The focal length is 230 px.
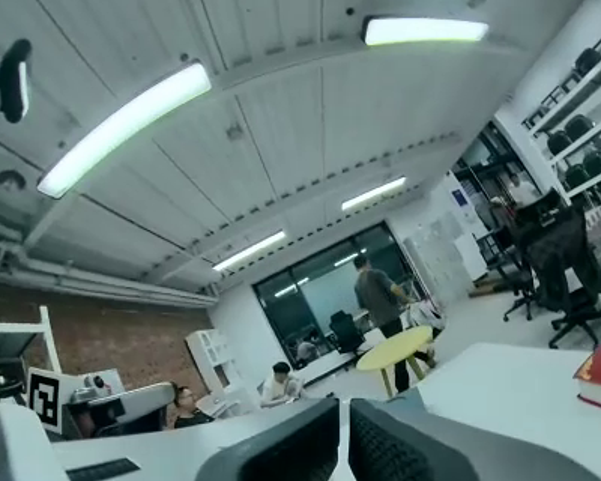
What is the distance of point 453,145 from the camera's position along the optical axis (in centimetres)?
341.4

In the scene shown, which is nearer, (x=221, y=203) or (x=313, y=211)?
(x=221, y=203)

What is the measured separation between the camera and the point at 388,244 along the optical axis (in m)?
4.789

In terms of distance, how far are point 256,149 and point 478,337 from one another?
11.068 feet

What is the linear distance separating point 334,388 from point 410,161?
4068mm

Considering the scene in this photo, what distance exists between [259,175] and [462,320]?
3.707 m

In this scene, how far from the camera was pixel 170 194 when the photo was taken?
2371mm

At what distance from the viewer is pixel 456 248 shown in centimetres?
430.6

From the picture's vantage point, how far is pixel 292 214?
399.1cm

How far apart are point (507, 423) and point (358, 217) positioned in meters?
4.943

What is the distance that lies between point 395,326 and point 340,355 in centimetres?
264.5

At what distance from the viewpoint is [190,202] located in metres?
2.618

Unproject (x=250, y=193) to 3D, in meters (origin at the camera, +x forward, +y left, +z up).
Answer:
(3.009, 0.648, 0.613)

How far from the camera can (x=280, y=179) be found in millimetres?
3042

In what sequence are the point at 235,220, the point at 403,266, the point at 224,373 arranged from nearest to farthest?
the point at 235,220, the point at 224,373, the point at 403,266

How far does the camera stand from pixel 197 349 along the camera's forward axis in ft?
11.249

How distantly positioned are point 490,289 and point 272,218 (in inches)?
160.71

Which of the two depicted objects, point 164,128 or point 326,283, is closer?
point 164,128

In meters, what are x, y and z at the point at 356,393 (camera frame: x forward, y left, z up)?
(2.635, -0.737, -2.115)

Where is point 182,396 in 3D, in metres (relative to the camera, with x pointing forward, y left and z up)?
(1.766, 1.183, -1.388)

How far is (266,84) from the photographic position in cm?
179.5

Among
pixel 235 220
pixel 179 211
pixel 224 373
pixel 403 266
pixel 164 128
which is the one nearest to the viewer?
pixel 164 128

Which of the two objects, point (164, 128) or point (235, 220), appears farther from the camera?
point (235, 220)
